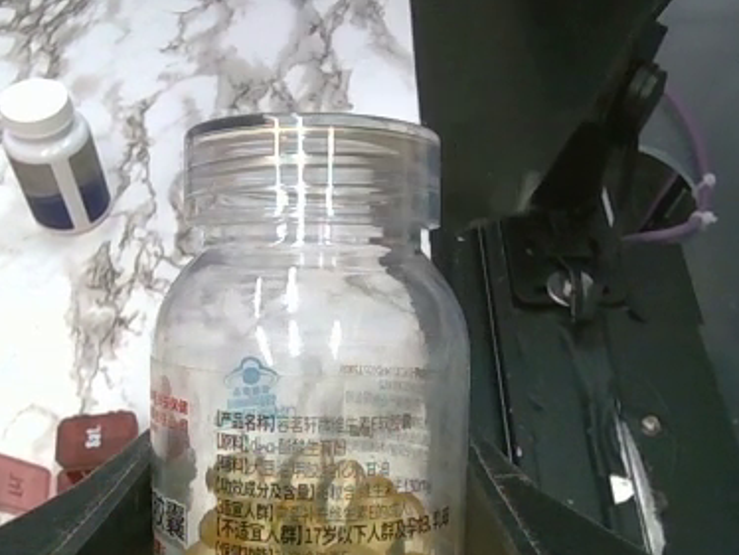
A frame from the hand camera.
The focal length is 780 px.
1. What's the range from the camera to the spot at [388, 261]?
0.108 metres.
2. how far apart the spot at [42, 40] and the spot at [388, 261]
0.614 metres.
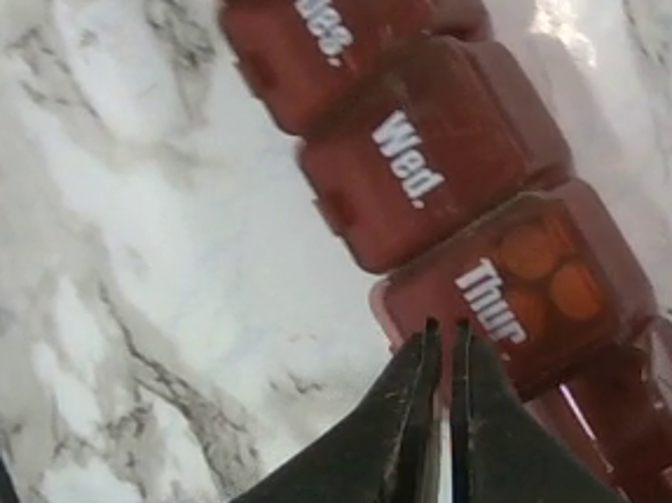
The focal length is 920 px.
3. What's the range from the camera to the spot at [530, 15]?
0.160 metres.
4. how far apart the spot at [272, 164] and the spot at [48, 443]
0.110 metres.
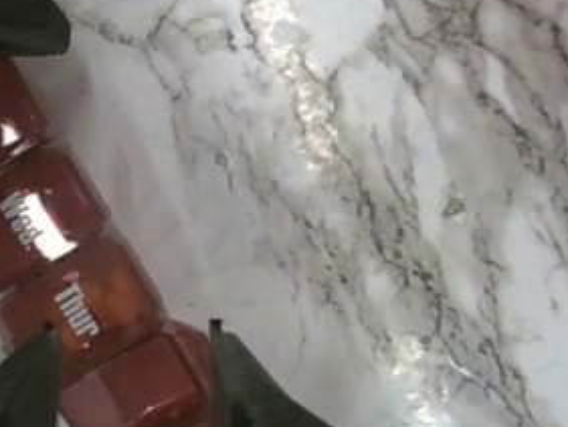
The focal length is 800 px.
5. What's the range from the camera to the spot at [340, 175]?
0.245 metres.
6. how far apart the spot at [340, 175] and the spot at [140, 219]
0.062 metres.
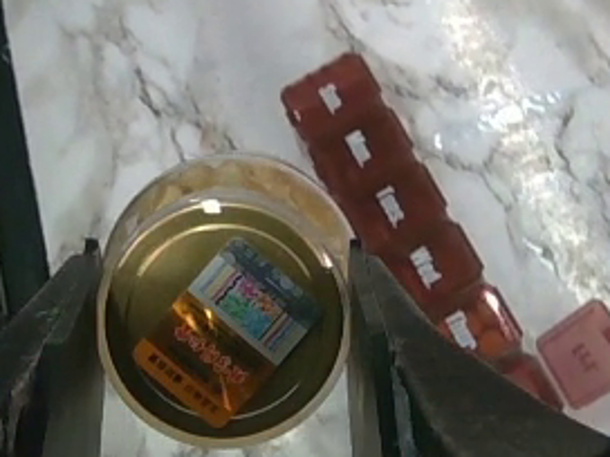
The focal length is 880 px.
7. What's the range from the camera to the spot at [575, 442]?
0.075 metres.
8. how far apart the spot at [584, 247] and the spot at [454, 19]
0.117 metres.
